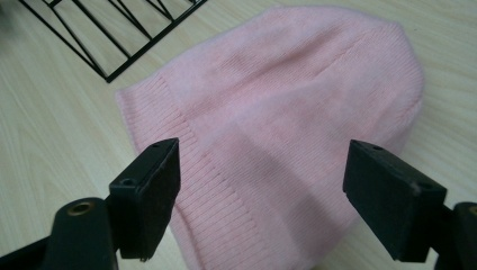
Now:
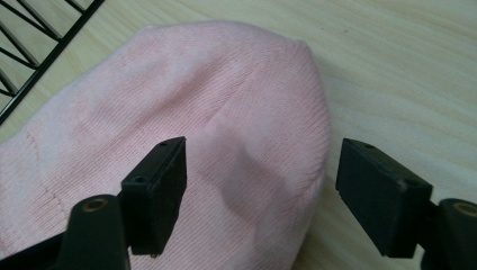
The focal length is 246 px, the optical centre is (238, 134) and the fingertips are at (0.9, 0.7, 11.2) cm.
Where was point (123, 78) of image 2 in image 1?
[256, 37]
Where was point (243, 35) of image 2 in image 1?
[354, 14]
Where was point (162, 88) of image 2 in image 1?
[288, 45]
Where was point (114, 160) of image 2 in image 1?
[233, 99]
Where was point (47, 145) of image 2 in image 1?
[180, 84]
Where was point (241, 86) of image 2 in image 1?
[349, 48]
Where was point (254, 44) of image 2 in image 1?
[363, 21]
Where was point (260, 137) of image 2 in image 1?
[361, 86]
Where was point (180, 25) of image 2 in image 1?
[303, 6]
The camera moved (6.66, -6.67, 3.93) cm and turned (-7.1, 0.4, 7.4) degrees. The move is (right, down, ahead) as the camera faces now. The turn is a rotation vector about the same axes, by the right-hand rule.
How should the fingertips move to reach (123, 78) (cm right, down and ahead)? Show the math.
Match in image 1: (256, 37)
Lens distortion: small
Corrected for the turn = (256, 37) rotated by (7.1, -0.4, -7.4) degrees = (240, -2)
Shift in x = 240 - 123 = 117 px
Pixels from centre = 240 - 238 = 2 px
Depth = (focal length · move right - pixels from centre · move ahead) / shift = (246 · 6.66 - 2 · 3.93) / 117 = (1638.36 - 7.86) / 117 = 1630.5 / 117 = 13.9 cm
Right of the camera = (x - centre x) · depth / focal length = (123 - 238) · 13.9 / 246 = -6.5 cm
Down from the camera = (y - centre y) · depth / focal length = (78 - 134) · 13.9 / 246 = -3.2 cm
From the fingertips = (right, down, depth) - fingertips = (-6.5, -3.2, 13.9) - (0.9, 0.7, 11.2) = (-7.4, -3.9, 2.7) cm
Between the fingers? no
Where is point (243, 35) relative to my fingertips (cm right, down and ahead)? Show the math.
Match in image 1: (354, 14)
Lens distortion: small
Corrected for the turn = (354, 14) rotated by (7.1, -0.4, -7.4) degrees = (341, -41)
Shift in x = 341 - 243 = 98 px
Pixels from centre = 341 - 238 = 103 px
Depth = (focal length · move right - pixels from centre · move ahead) / shift = (246 · 6.66 - 103 · 3.93) / 98 = (1638.36 - 404.79) / 98 = 1233.57 / 98 = 12.6 cm
Right of the camera = (x - centre x) · depth / focal length = (243 - 238) · 12.6 / 246 = 0.3 cm
Down from the camera = (y - centre y) · depth / focal length = (35 - 134) · 12.6 / 246 = -5.1 cm
From the fingertips = (right, down, depth) - fingertips = (0.3, -5.1, 12.6) - (0.9, 0.7, 11.2) = (-0.6, -5.8, 1.4) cm
Between the fingers? no
